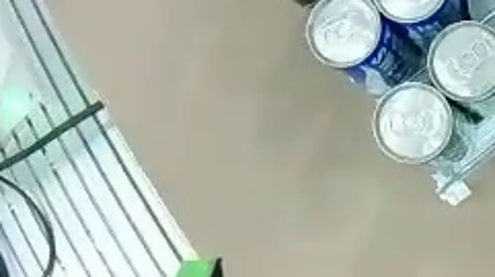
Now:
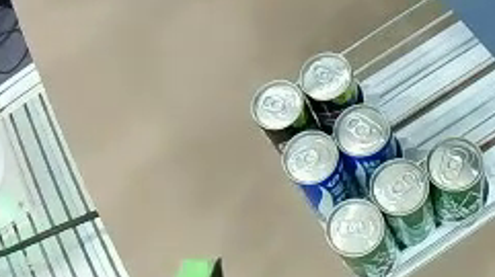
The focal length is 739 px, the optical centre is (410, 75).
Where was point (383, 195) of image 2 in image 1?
[447, 74]
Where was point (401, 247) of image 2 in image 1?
[477, 120]
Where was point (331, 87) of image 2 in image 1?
out of view
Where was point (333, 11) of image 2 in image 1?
out of view
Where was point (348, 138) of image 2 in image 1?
out of view
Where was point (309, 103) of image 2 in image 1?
out of view
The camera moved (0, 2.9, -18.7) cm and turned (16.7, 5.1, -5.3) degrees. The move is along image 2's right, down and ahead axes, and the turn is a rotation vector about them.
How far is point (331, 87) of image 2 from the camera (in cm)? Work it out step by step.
In image 1: out of view, so can't triangulate
Estimated depth ≈ 70.7 cm
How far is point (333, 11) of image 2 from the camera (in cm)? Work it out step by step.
In image 1: out of view, so can't triangulate
Estimated depth ≈ 89.5 cm
